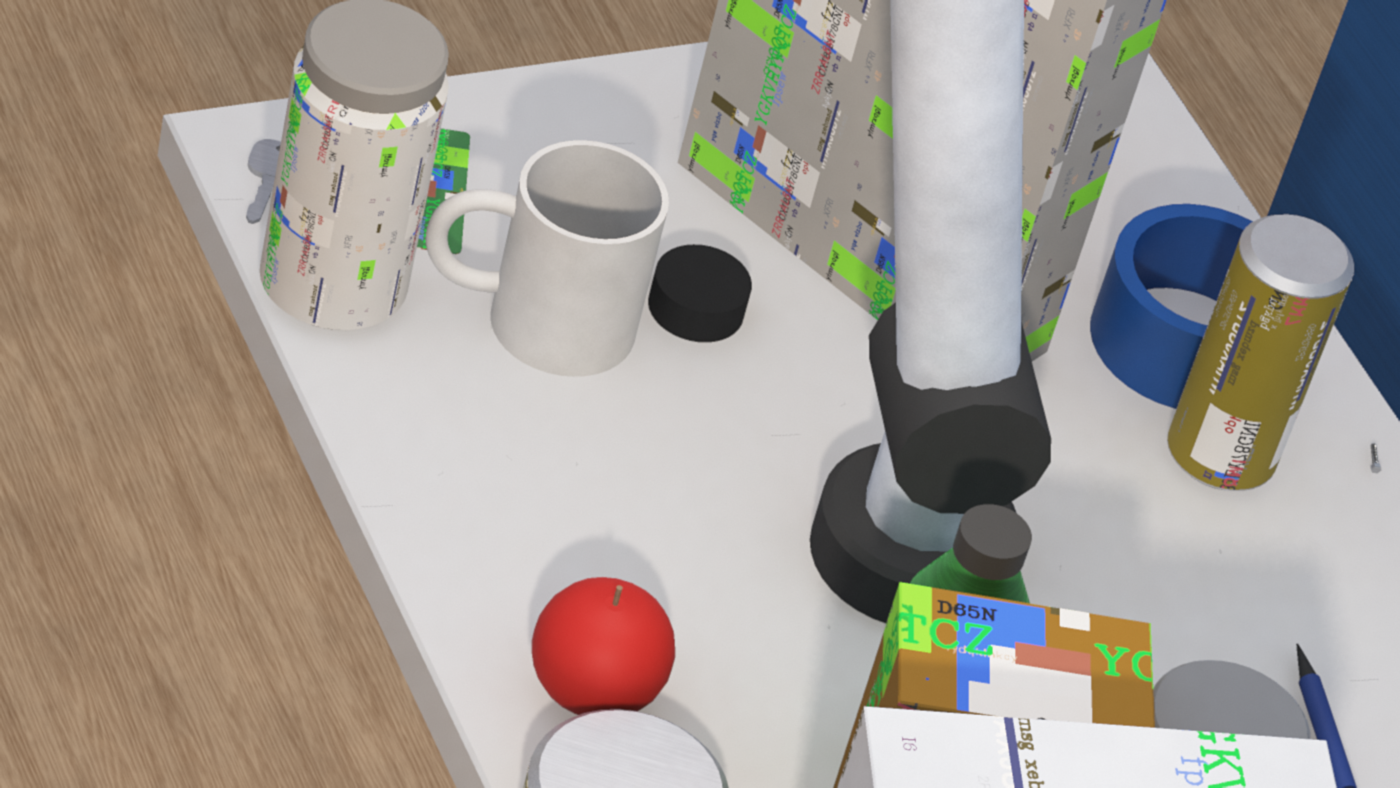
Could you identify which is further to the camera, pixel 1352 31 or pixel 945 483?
pixel 1352 31

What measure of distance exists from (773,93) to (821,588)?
25.4cm

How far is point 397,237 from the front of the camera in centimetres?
207.4

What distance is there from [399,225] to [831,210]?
222 millimetres

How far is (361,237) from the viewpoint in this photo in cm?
206.3

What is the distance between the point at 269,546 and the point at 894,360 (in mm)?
928

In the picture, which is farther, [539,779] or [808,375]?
[808,375]

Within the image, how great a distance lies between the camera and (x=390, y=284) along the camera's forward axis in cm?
209.5

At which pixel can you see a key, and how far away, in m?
[264, 170], 2.172 m

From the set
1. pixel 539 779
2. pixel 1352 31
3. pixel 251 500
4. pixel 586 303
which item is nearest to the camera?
pixel 539 779

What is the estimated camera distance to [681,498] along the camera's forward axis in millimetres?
2076

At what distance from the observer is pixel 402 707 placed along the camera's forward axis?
2.771 metres

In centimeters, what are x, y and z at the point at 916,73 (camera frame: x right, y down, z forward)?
(8.6, -12.7, 183.8)

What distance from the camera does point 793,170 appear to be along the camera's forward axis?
2179 mm

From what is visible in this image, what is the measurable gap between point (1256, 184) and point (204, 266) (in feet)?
2.510

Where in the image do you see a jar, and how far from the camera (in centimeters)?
[355, 164], 203.1 centimeters

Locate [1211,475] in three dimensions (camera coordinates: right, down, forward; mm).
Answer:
(236, 38, 2137)

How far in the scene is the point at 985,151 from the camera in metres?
1.864

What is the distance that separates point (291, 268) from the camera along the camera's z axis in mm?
2085
